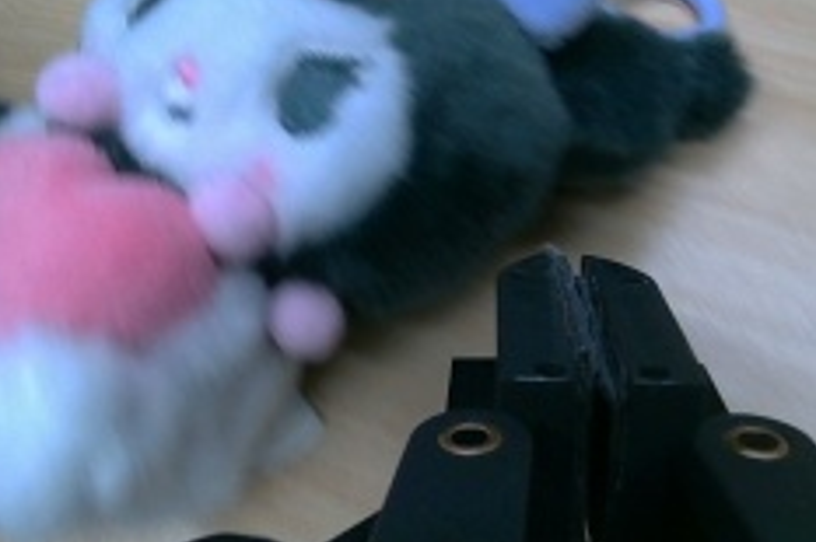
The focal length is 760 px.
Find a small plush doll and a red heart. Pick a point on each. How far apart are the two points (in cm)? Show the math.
Small plush doll: at (362, 61), depth: about 8.1 cm
Red heart: at (78, 257), depth: about 8.4 cm
Gap in the image plane: about 3.8 cm
Depth gap = 8.4 - 8.1 = 0.3 cm
Distance = sqrt(gap in the image plane^2 + depth gap^2) = sqrt(3.8^2 + 0.3^2) = 3.8 cm
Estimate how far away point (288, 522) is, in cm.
11.9
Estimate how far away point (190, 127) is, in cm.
9.0
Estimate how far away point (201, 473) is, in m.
0.099
